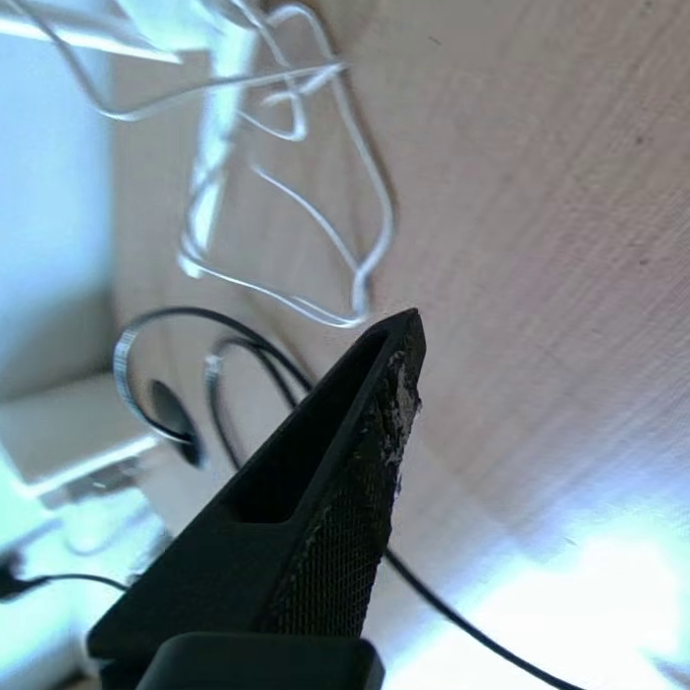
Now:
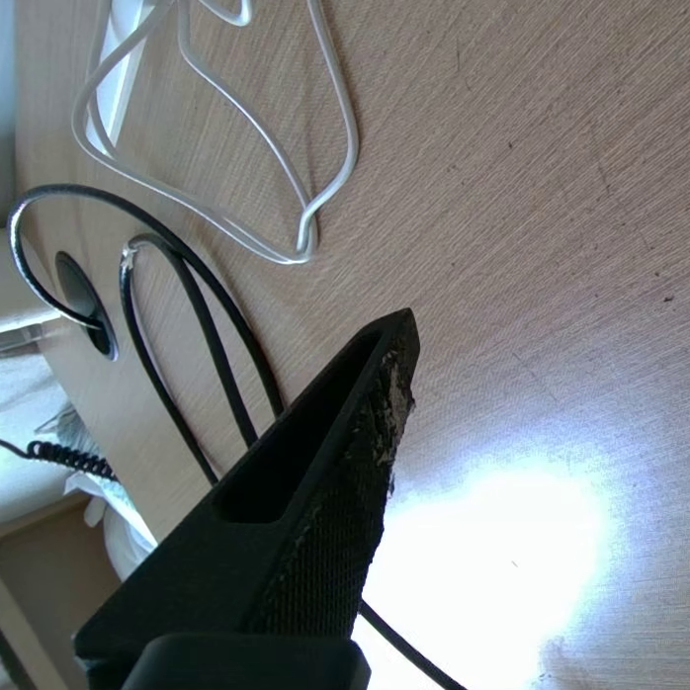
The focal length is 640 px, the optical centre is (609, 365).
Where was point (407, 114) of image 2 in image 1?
[429, 174]
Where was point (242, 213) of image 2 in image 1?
[305, 295]
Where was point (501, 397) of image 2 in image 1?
[534, 391]
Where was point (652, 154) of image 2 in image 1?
[610, 153]
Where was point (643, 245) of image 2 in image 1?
[617, 225]
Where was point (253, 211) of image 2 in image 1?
[314, 291]
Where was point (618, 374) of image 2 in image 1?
[620, 337]
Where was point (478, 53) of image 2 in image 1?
[475, 114]
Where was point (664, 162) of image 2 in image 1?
[619, 157]
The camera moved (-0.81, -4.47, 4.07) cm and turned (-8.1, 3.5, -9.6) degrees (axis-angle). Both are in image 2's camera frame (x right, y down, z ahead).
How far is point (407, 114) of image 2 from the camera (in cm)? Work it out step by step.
In image 1: (429, 174)
Lens distortion: small
With the camera's turn undone = (429, 174) rotated by (8.1, -3.5, 9.6) degrees = (419, 32)
Disparity in y = 32 − 114 = -82 px
Pixels from centre = 32 − 365 = -333 px
Depth = (focal length × move down − pixels from centre × move ahead) / disparity = (640 × (-4.47) − (-333) × 4.07) / (-82) = (-2860.8 − (-1355.31)) / (-82) = -1505.49 / (-82) = 18.4 cm
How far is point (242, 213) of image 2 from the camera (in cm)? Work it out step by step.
In image 1: (305, 295)
Lens distortion: small
With the camera's turn undone = (305, 295) rotated by (8.1, -3.5, 9.6) degrees = (270, 141)
Disparity in y = 141 − 213 = -72 px
Pixels from centre = 141 − 365 = -224 px
Depth = (focal length × move down − pixels from centre × move ahead) / disparity = (640 × (-4.47) − (-224) × 4.07) / (-72) = (-2860.8 − (-911.68)) / (-72) = -1949.12 / (-72) = 27.1 cm
